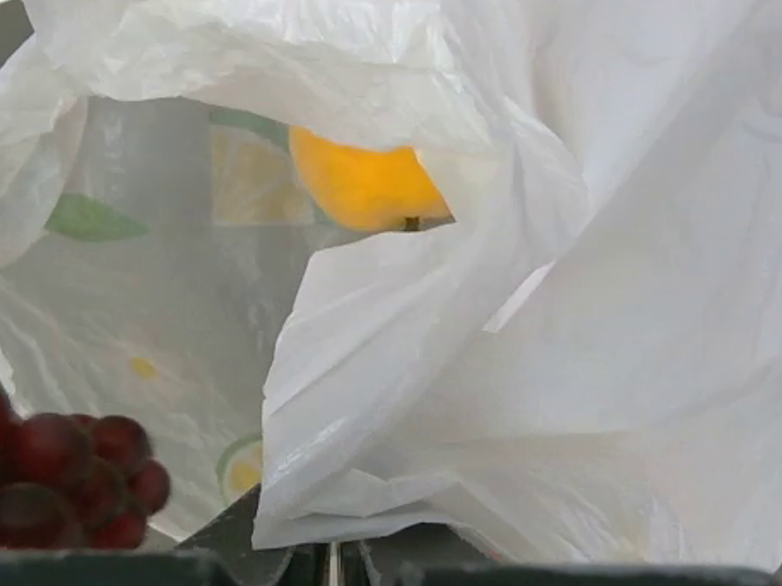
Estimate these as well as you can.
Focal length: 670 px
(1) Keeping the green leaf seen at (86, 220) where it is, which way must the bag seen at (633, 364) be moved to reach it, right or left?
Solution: left
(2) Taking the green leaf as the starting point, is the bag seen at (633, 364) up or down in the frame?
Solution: down
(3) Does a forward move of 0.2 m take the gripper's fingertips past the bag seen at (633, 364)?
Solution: Yes.
